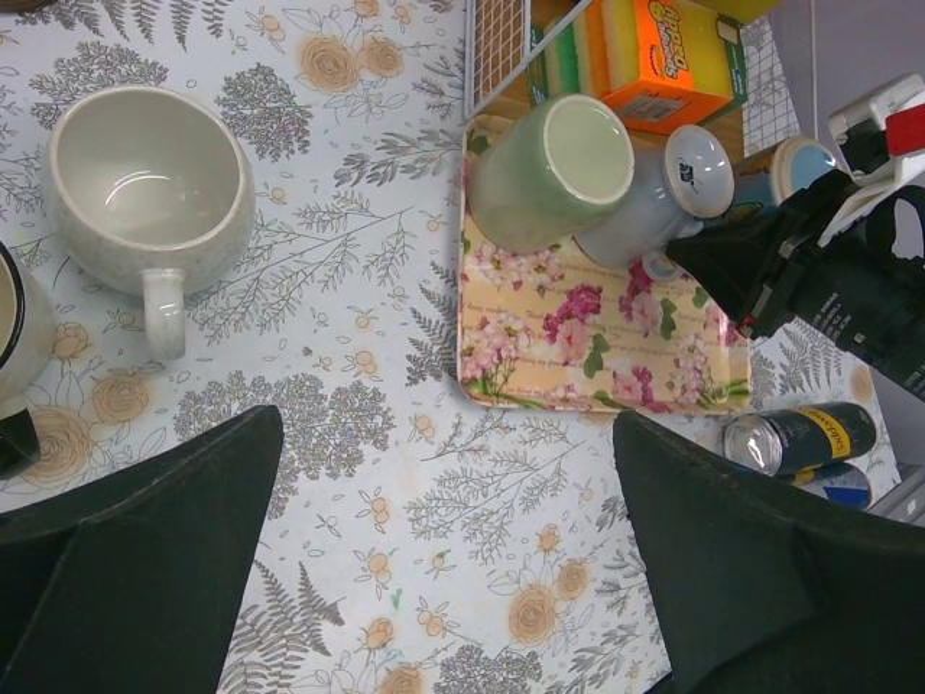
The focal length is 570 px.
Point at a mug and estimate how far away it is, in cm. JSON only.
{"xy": [149, 180], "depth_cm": 32.6}
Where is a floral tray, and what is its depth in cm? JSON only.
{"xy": [564, 331], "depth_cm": 43.9}
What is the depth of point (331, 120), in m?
0.38
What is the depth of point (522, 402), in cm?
40.7
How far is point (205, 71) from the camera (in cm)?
34.6
